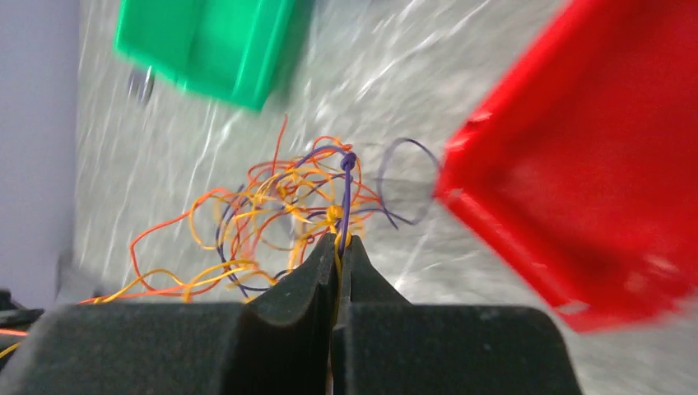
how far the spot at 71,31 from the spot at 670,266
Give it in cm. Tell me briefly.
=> Roughly 85.2cm in a straight line.
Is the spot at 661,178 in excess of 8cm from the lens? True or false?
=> True
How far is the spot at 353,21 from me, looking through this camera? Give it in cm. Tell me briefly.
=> About 30.8cm from the camera.
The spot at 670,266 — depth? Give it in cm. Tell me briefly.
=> Maybe 20.3cm.
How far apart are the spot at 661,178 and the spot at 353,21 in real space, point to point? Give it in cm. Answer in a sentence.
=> The distance is about 25.0cm.
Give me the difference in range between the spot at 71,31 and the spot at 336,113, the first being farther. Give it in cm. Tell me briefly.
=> 29.0cm behind.
